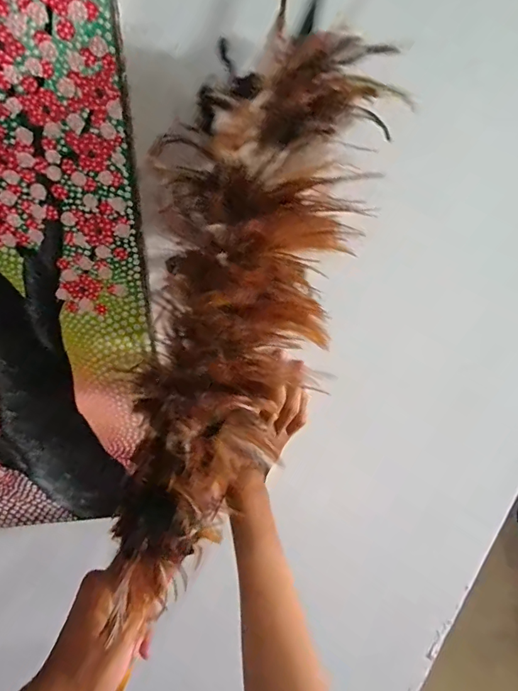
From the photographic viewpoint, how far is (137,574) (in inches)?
15.77

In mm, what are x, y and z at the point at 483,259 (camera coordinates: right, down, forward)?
(363, -141, 747)

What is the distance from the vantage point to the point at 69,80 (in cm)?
30.7

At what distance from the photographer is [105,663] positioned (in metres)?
0.39

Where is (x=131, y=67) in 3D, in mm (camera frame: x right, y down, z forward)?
(-95, -206, 324)

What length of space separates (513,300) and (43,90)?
0.67m

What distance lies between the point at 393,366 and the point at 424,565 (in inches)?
14.21

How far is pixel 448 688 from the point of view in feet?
6.03

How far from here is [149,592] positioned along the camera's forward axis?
0.41 m

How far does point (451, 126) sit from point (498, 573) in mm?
1714

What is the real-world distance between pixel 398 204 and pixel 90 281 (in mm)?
624

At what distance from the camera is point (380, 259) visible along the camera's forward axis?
2.780ft

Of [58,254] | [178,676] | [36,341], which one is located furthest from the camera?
[178,676]

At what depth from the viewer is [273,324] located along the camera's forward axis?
13.62 inches

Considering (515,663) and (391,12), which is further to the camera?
(515,663)

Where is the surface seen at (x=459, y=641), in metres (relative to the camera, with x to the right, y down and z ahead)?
(0.781, 1.148, 1.882)

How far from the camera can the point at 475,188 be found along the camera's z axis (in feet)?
2.52

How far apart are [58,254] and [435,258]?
63.6 centimetres

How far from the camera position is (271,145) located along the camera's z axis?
0.31 meters

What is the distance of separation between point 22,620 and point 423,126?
3.515 ft

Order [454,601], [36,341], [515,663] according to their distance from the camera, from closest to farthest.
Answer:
[36,341], [454,601], [515,663]

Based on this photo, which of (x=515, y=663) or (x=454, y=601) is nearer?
(x=454, y=601)

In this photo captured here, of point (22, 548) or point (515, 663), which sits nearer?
point (22, 548)
